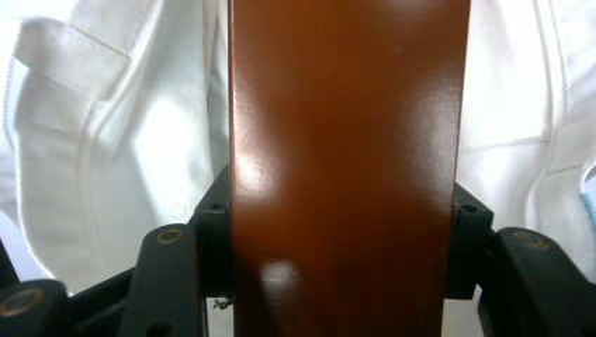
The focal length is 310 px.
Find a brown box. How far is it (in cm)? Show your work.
Location: (345, 153)
Endpoints: (232, 168), (454, 168)
Span in the image = 454 − 232 = 222 px
True span ≈ 5.1 cm
Depth = focal length × true span ÷ span in the image = 310 × 5.1 ÷ 222 = 7.1 cm
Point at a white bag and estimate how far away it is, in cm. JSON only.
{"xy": [106, 141], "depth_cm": 15.6}
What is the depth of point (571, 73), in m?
0.153
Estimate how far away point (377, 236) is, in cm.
7.2
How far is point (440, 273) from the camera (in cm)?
7.3
